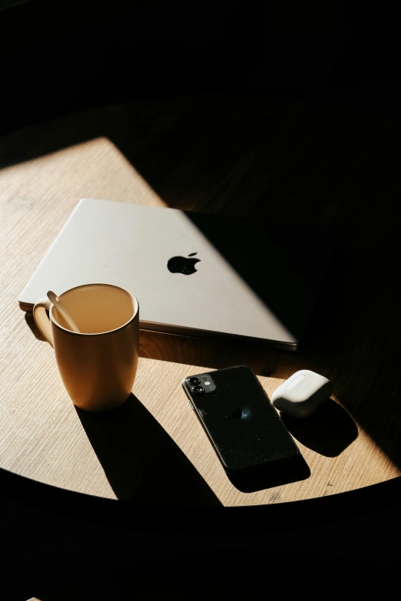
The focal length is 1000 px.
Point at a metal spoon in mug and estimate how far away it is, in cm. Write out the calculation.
Position in the image: (62, 311)
Edge pixels: (48, 291), (79, 333)
Size in pixels = sqrt((79 - 48)^2 + (333 - 291)^2) = 52 px
Actual size: about 5.2 cm
Distance from the camera = focal length * actual size / size in pixels = 1000 * 5.2 / 52 = 100.0 cm
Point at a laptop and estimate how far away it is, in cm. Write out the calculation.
Position in the image: (191, 269)
Edge pixels: (51, 249), (318, 288)
Size in pixels = sqrt((318 - 51)^2 + (288 - 249)^2) = 270 px
Actual size: about 32.3 cm
Distance from the camera = focal length * actual size / size in pixels = 1000 * 32.3 / 270 = 119.6 cm
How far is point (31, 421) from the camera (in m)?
1.012
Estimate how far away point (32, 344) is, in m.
1.106
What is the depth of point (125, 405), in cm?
103.0
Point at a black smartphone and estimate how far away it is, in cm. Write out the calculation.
Position in the image: (240, 419)
Edge pixels: (203, 374), (276, 463)
Size in pixels = sqrt((276 - 203)^2 + (463 - 374)^2) = 115 px
Actual size: about 11.6 cm
Distance from the camera = focal length * actual size / size in pixels = 1000 * 11.6 / 115 = 100.9 cm
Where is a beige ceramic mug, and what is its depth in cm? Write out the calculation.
Position in the image: (94, 344)
Edge pixels: (82, 285), (105, 410)
Size in pixels = sqrt((105 - 82)^2 + (410 - 285)^2) = 127 px
Actual size: about 12.6 cm
Distance from the camera = focal length * actual size / size in pixels = 1000 * 12.6 / 127 = 99.2 cm
